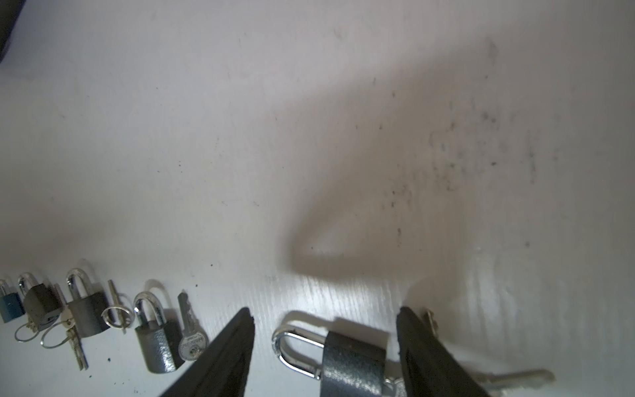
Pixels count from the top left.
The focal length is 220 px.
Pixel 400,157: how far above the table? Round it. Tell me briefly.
Relative to the table, the height of pixel 400,157 is 0 cm.
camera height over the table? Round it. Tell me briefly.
The lens's height over the table is 10 cm.
